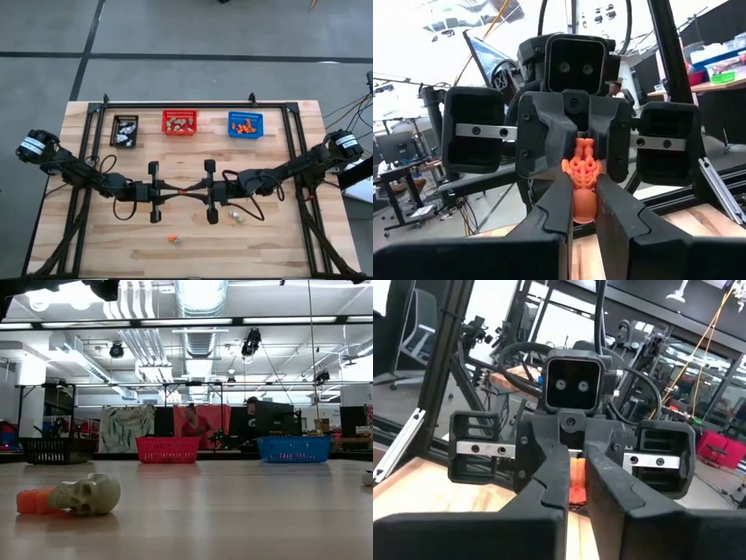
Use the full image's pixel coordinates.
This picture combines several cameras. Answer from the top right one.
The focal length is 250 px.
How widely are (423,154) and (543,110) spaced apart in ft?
15.343

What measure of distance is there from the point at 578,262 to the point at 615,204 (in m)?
0.481

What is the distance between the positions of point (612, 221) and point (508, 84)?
0.399 meters

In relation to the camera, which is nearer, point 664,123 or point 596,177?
point 596,177

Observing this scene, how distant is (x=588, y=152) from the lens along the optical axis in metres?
0.109

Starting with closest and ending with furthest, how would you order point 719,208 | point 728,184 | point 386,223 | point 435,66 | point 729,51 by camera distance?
point 719,208, point 728,184, point 729,51, point 435,66, point 386,223

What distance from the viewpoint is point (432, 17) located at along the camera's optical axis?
3.590 meters

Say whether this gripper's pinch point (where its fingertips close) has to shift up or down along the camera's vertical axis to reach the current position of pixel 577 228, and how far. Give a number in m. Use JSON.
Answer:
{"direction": "down", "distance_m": 0.191}

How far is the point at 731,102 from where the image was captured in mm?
2880

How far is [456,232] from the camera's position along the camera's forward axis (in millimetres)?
3110

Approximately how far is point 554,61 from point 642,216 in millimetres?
154

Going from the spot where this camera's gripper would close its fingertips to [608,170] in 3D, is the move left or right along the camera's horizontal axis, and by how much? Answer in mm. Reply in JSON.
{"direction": "right", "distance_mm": 22}

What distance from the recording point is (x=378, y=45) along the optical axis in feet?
11.152

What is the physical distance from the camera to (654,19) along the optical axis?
527mm

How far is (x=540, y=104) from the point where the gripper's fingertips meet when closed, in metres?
0.074

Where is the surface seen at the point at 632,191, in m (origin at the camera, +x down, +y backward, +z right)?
(0.122, -0.591, 0.172)

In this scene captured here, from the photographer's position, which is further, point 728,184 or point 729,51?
point 729,51

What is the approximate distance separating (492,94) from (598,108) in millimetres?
77

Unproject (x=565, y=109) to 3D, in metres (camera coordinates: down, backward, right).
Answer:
(-0.023, -0.187, 0.004)

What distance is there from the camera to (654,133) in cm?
19.3

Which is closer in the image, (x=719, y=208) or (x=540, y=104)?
(x=540, y=104)

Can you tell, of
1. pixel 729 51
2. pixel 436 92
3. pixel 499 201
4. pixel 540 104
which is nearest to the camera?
pixel 540 104

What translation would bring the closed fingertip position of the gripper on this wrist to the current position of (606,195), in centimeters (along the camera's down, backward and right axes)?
(-0.1, 2.3, 0.5)

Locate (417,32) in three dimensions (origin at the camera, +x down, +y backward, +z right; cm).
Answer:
(-155.6, -363.5, -205.0)

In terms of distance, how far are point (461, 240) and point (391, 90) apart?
565.8 cm

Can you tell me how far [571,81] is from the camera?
0.204 meters

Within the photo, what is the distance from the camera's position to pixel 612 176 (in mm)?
168
